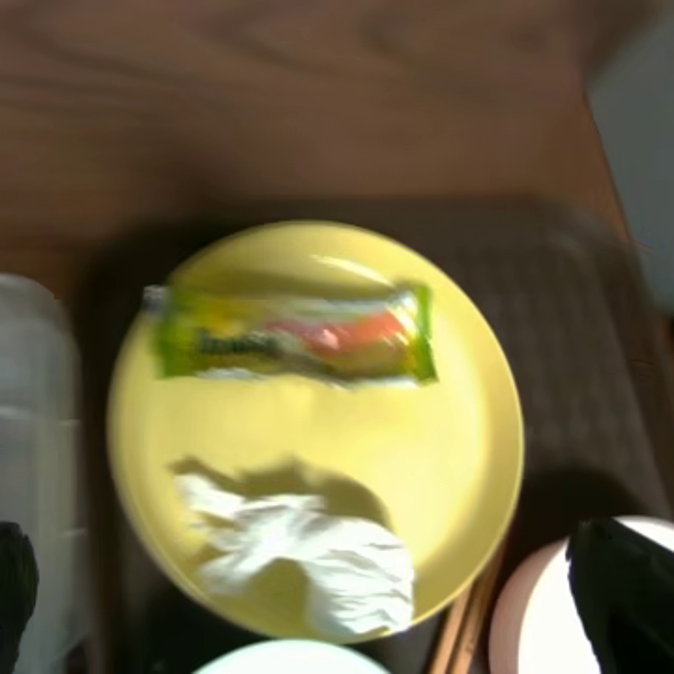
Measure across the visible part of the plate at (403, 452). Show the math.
True size ≈ 18.7 cm
Opposite edges: (110, 460), (515, 396)
Apparent size = √((515 - 110)² + (460 - 396)²) = 410 px
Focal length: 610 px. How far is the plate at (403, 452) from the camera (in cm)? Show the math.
Depth = focal length × true size / apparent size = 610 × 18.7 / 410 = 27.8 cm
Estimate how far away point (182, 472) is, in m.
0.265
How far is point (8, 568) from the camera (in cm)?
9.0
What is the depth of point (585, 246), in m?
0.350
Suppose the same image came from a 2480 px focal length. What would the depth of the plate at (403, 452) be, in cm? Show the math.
Depth = focal length × true size / apparent size = 2480 × 18.7 / 410 = 113.1 cm
